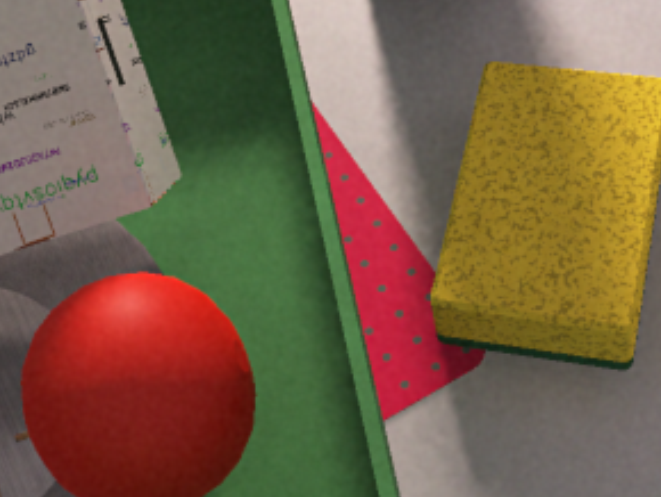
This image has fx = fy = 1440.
The camera sees the sponge at (555, 215) at a depth of 0.541 m.
The camera sees pixel (632, 468) at a depth of 0.521 m.
The camera sees pixel (1, 19) at a depth of 0.495 m.
The camera sees pixel (463, 226) at a depth of 0.544 m.
The camera sees pixel (17, 345) at a depth of 0.577 m.
